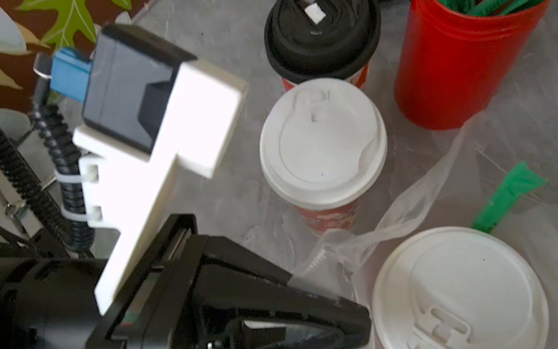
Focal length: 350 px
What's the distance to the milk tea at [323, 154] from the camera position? 9 inches
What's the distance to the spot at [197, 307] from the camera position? 5 inches
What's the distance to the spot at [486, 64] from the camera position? 13 inches
